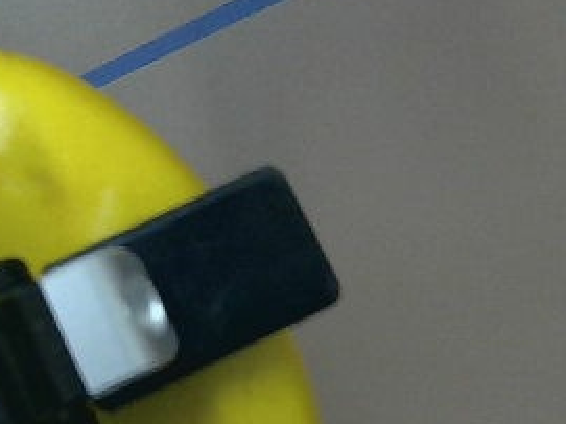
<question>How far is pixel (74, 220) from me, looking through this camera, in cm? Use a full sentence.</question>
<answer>Looking through the camera, pixel (74, 220) is about 13.6 centimeters away.</answer>
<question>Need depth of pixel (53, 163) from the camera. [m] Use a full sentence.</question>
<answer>The z-distance from the camera to pixel (53, 163) is 0.137 meters.</answer>
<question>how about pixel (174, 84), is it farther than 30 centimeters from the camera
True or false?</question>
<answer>True.</answer>
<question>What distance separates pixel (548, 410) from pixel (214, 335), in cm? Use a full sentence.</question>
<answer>The distance of pixel (548, 410) from pixel (214, 335) is about 29.1 centimeters.</answer>
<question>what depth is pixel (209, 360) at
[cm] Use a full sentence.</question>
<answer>In this image, the depth of pixel (209, 360) is roughly 12.6 centimeters.</answer>
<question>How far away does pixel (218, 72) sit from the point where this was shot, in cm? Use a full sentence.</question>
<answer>The range from the camera to pixel (218, 72) is 45.1 centimeters.</answer>
